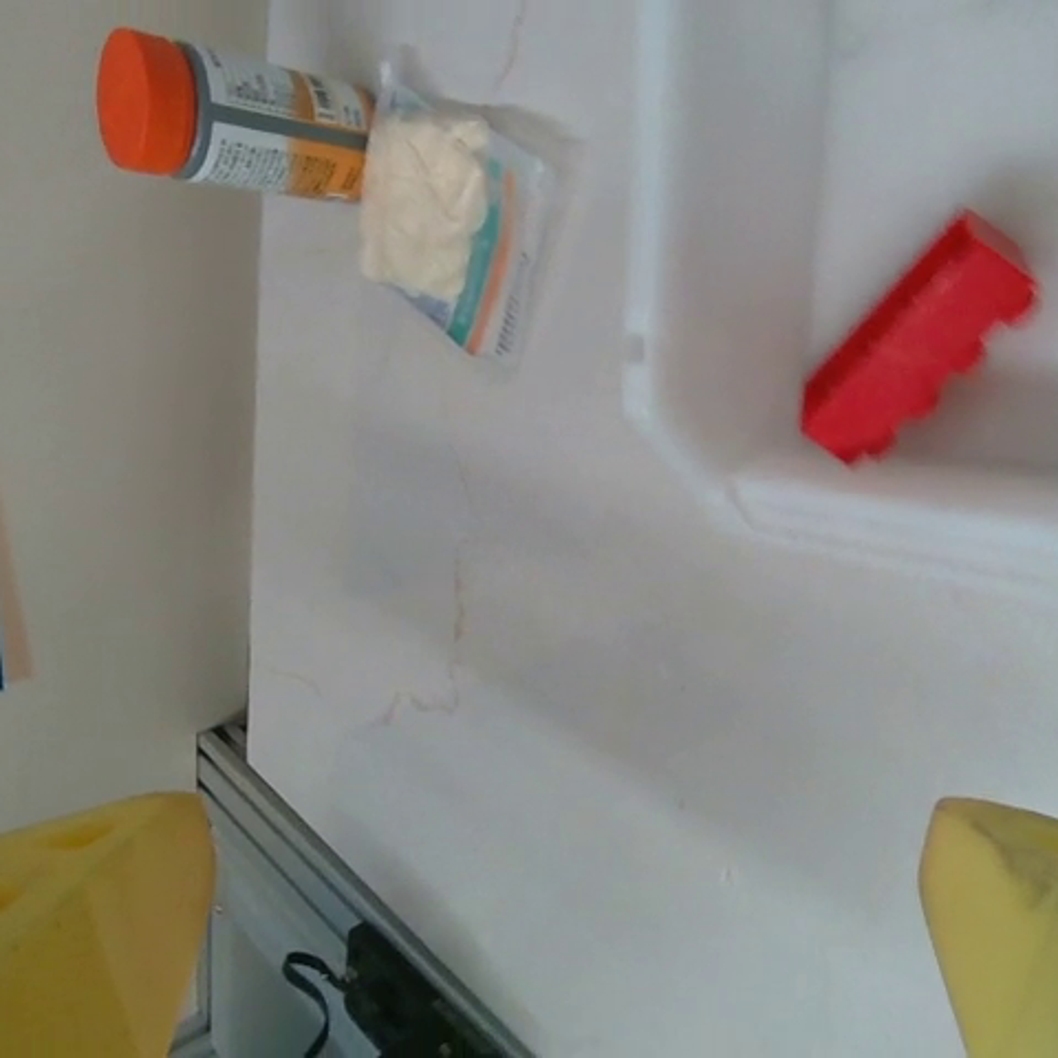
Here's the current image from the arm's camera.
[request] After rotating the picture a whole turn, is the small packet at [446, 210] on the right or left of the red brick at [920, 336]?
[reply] left
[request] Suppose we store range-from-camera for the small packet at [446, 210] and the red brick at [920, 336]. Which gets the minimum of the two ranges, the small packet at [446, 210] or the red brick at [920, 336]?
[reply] the red brick
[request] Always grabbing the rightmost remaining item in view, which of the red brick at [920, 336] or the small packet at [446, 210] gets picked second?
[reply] the small packet
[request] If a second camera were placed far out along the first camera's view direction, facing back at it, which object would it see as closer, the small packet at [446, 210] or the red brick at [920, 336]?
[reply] the small packet
